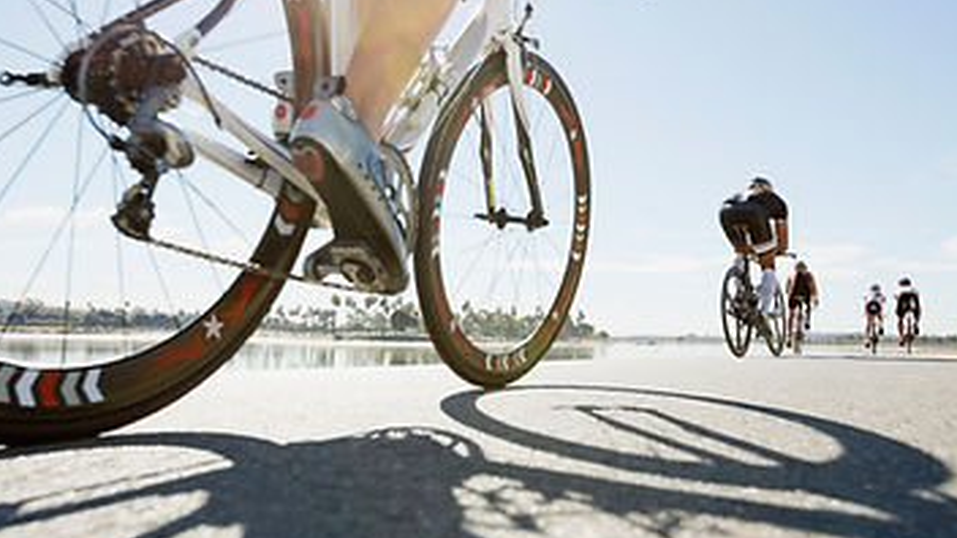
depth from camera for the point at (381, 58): 82.7 centimetres
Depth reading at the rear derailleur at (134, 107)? 69.7 centimetres
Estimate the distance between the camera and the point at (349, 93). 82.2 centimetres
